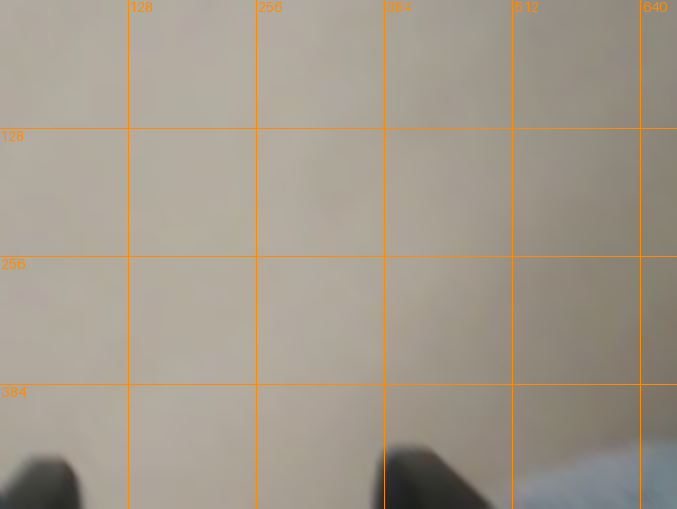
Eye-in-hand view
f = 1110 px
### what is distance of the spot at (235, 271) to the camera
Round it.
11 inches

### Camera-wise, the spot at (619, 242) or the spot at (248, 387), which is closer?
the spot at (619, 242)

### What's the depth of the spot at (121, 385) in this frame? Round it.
11 inches

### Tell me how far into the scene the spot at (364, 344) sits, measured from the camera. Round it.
10 inches

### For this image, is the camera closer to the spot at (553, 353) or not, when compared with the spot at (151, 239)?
yes

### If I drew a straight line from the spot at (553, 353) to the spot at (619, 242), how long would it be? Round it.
1 inch

